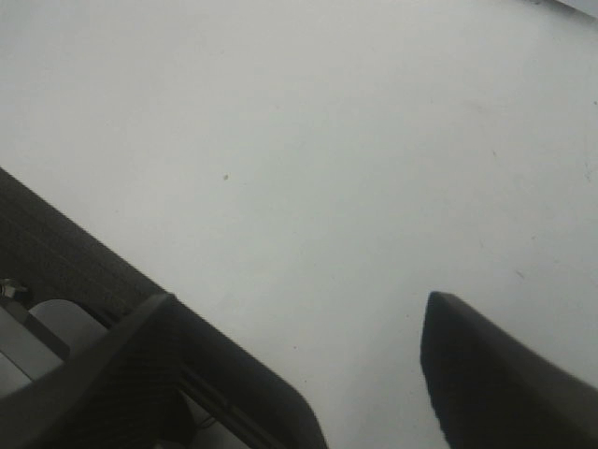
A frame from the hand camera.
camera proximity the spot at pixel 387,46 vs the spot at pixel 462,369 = The spot at pixel 462,369
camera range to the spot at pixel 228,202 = 33.4 cm
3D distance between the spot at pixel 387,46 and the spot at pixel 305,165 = 10.9 cm
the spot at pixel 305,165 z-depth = 33.4 cm
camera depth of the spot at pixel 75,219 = 34.5 cm
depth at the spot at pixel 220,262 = 32.5 cm
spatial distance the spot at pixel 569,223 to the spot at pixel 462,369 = 24.9 cm
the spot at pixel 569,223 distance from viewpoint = 30.2 cm
